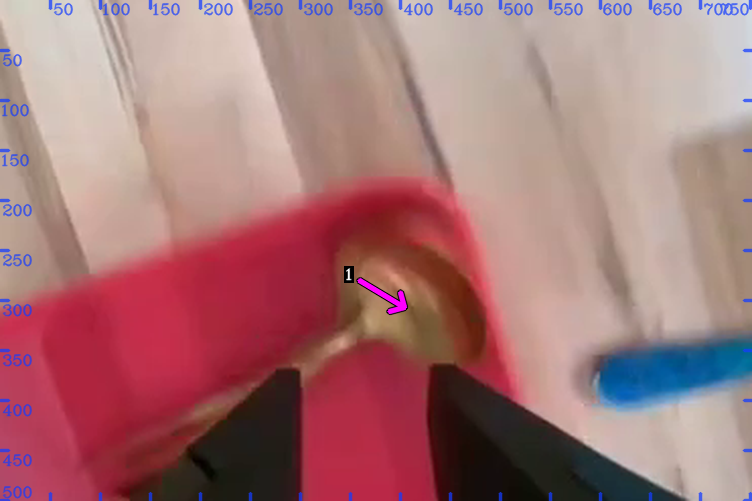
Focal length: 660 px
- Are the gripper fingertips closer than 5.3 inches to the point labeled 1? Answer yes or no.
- Yes
